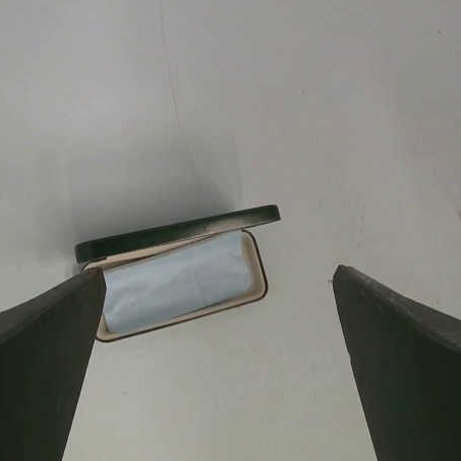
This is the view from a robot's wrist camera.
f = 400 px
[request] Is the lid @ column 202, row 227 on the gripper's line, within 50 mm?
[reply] no
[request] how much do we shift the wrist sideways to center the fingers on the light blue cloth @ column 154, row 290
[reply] left 59 mm
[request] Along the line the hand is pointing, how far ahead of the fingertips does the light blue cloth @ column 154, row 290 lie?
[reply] about 97 mm
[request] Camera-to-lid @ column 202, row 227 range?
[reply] about 297 mm
